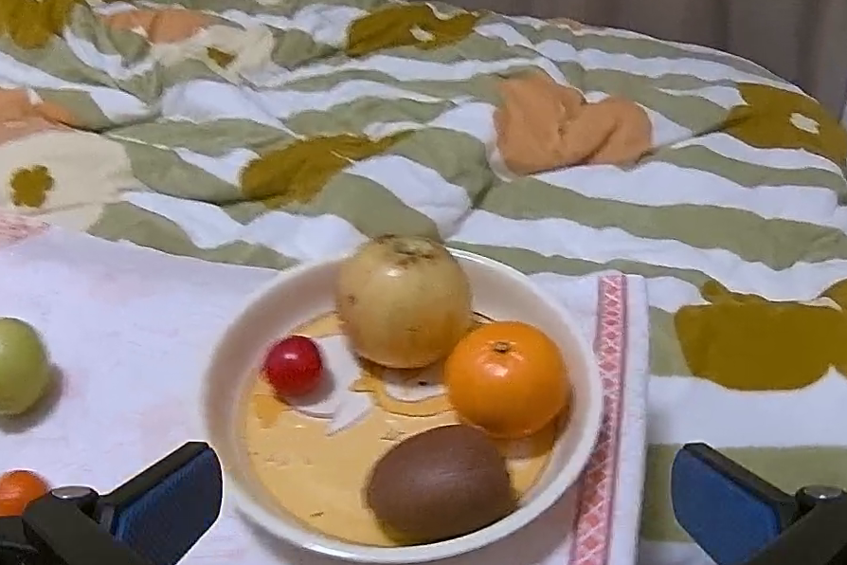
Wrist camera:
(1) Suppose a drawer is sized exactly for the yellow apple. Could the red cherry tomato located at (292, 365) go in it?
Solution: yes
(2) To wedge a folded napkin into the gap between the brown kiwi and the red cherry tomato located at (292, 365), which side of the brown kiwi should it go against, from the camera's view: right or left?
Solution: left
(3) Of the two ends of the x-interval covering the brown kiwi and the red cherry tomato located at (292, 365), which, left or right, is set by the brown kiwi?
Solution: right
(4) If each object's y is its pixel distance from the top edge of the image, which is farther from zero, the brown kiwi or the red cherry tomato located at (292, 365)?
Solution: the brown kiwi
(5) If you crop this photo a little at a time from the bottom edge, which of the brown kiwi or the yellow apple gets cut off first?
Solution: the brown kiwi
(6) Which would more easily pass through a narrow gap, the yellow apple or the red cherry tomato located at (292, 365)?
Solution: the red cherry tomato
